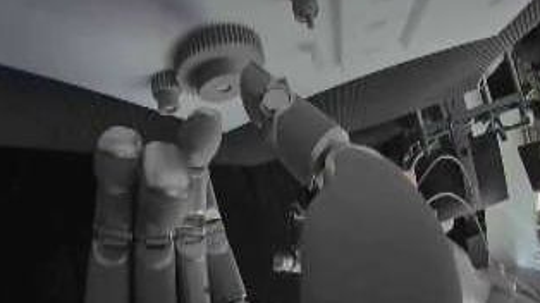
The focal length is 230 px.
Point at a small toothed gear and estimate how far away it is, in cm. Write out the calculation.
Pixel: (212, 59)
Opposite edges: (193, 90), (241, 25)
Size in the image = √((241 - 193)² + (90 - 25)²) = 81 px
Physical size ≈ 4.4 cm
Distance = focal length · physical size / size in the image = 230 · 4.4 / 81 = 12.5 cm
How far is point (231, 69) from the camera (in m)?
0.133
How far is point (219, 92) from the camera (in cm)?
15.0
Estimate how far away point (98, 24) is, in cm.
9.2
